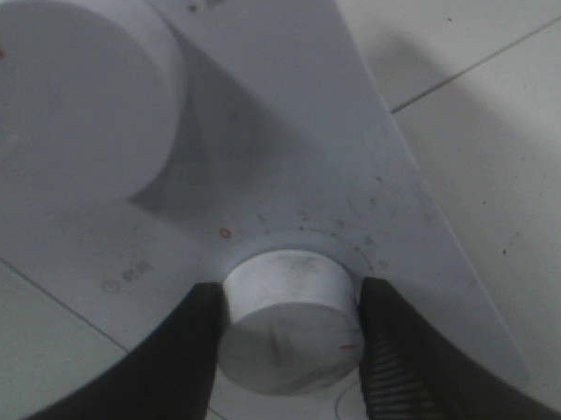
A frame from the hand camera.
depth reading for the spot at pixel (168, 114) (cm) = 8.0
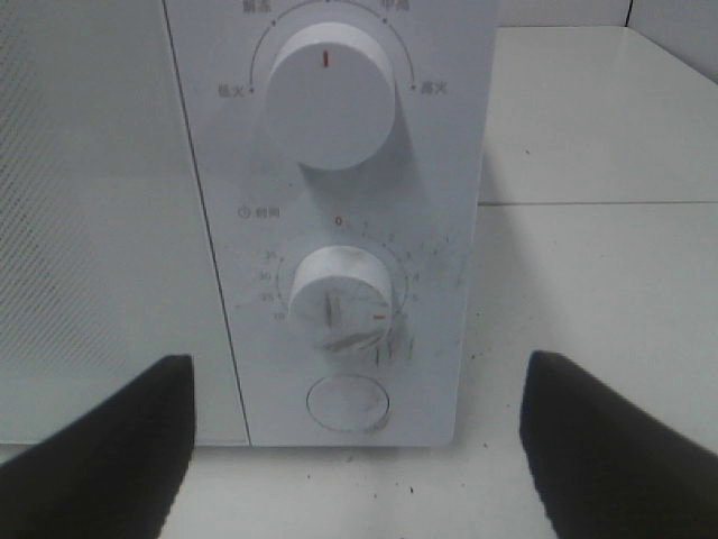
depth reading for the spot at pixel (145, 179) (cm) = 19.3
